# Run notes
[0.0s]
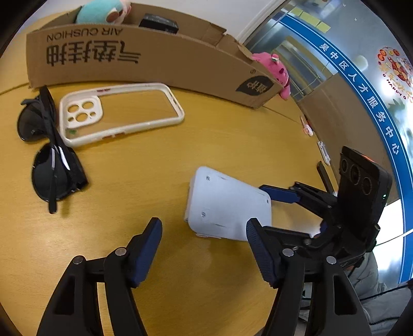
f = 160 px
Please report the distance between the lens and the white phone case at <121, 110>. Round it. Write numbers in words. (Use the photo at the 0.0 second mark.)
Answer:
Sixteen centimetres.
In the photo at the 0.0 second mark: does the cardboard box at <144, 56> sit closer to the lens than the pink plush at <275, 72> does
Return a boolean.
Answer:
True
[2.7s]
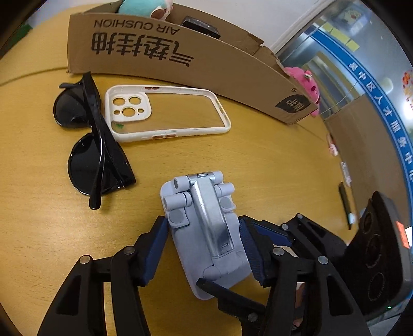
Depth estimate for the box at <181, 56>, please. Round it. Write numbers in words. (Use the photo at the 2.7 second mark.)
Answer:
Fifteen centimetres.
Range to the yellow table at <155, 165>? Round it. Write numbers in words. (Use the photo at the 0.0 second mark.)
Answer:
Fifteen centimetres.
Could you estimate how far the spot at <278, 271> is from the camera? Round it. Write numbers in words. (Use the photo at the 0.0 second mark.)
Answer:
Six centimetres.
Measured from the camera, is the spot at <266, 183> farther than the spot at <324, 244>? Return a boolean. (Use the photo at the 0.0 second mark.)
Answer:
True
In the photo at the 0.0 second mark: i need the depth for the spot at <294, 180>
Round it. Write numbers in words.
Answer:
Thirty centimetres.
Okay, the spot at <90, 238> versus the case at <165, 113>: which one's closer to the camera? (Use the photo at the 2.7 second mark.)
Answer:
The spot at <90, 238>.
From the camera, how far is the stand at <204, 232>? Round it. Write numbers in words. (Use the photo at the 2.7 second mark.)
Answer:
Twelve centimetres.
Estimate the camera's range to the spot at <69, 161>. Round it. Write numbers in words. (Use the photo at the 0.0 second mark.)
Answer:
Ten centimetres.
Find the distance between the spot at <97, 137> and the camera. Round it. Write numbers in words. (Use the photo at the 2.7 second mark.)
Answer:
Eleven centimetres.
